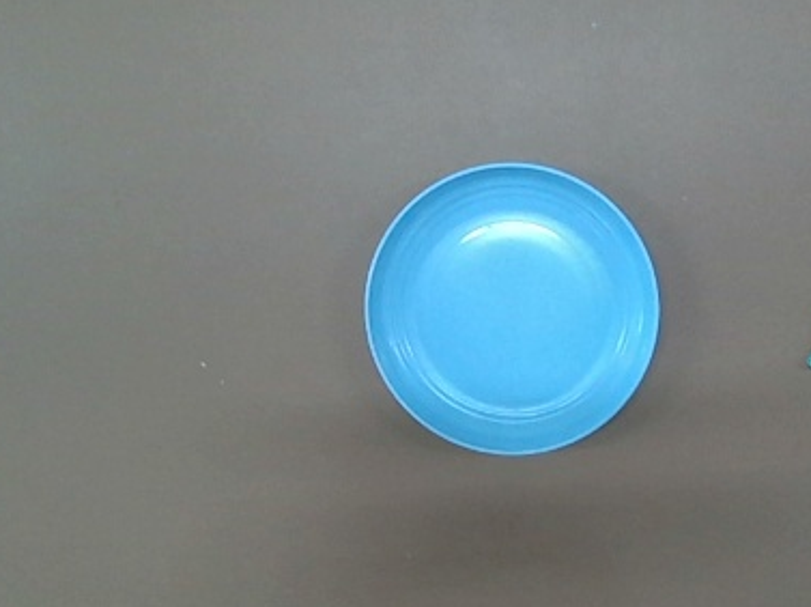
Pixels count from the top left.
Input: i wonder if the blue plate near x=513, y=306 is wider than 10 cm
Output: yes
